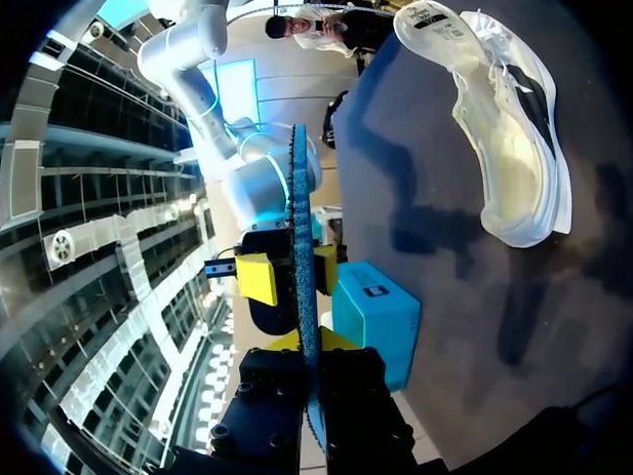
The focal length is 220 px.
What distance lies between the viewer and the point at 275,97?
1.86 meters

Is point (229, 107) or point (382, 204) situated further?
point (229, 107)

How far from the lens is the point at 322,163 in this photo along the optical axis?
226.0cm

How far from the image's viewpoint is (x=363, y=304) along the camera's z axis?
464 mm

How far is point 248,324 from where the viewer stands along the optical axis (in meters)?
2.47

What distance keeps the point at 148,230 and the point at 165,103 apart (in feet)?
12.09

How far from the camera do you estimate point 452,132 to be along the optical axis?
273mm

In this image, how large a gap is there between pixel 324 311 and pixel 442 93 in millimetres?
2545

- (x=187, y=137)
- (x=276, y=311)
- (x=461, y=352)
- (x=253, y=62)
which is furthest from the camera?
(x=187, y=137)

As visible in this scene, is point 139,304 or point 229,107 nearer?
point 229,107

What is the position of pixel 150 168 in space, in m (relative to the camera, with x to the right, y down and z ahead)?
(-4.483, -1.911, 4.394)

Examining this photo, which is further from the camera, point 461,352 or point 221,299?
point 221,299

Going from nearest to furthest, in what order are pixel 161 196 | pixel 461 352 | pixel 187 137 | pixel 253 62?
1. pixel 461 352
2. pixel 253 62
3. pixel 161 196
4. pixel 187 137

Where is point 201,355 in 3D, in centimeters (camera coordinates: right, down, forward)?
(-330.2, 337.1, 492.9)

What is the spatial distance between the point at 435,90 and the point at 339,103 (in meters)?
1.46

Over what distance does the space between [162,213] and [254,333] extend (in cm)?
450.8

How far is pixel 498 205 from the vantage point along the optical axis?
0.14 m

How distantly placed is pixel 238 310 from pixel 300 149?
2873 millimetres

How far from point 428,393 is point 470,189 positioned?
455mm

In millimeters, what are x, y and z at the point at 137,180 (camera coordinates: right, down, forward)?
(-4492, -1502, 3964)

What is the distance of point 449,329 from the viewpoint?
1.072 ft

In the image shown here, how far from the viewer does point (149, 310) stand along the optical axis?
3.68 metres

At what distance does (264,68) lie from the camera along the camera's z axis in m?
1.69
